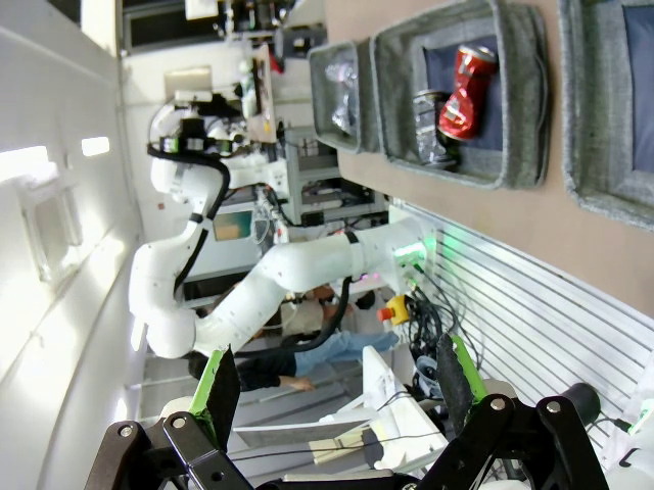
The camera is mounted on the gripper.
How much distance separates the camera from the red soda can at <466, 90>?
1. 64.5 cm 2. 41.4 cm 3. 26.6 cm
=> 2.
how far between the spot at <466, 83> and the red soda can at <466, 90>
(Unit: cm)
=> 1.0 cm
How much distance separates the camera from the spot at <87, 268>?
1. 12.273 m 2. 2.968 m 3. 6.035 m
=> 2.
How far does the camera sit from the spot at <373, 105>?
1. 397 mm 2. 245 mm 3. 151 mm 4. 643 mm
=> 4.
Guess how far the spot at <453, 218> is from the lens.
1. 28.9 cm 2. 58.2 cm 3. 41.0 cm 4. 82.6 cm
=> 2.
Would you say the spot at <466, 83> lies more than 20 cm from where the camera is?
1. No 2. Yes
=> 2.
